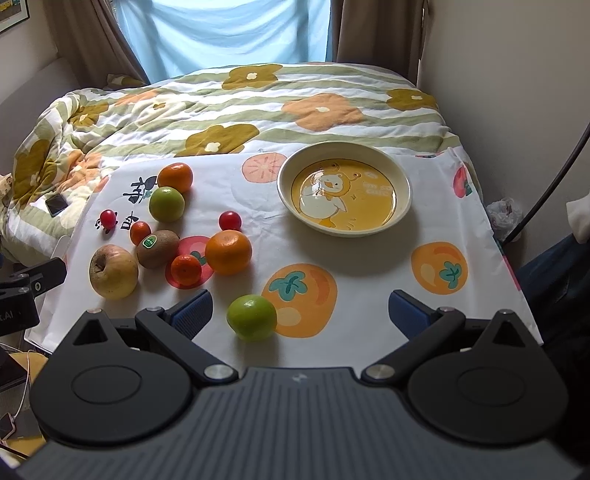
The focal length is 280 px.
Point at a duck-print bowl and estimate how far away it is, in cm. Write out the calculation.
Location: (345, 189)
Edges: (276, 183), (411, 195)
Size in pixels = sqrt((411 - 276)^2 + (195 - 183)^2) = 136 px
Physical size: about 20.1 cm
Distance from the camera = focal length * physical size / size in pixels = 280 * 20.1 / 136 = 41.4 cm
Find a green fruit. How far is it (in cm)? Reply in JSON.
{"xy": [250, 317], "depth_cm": 26.7}
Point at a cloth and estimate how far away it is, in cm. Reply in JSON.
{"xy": [95, 55], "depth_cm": 115.6}
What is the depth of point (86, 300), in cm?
31.4
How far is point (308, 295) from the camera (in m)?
0.327
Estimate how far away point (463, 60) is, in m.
0.872
